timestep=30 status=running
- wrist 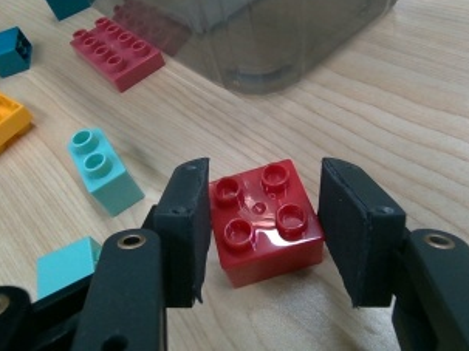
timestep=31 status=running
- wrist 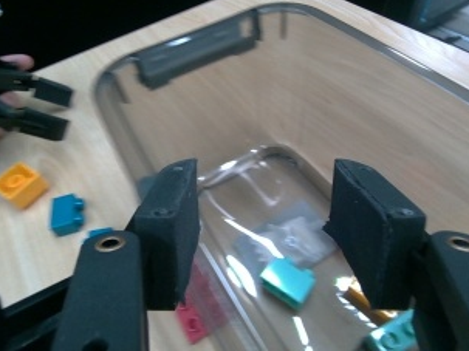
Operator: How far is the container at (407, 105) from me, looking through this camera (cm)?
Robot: 20.1 cm
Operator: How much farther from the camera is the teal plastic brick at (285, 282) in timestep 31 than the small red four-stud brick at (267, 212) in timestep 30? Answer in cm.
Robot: 13.3 cm
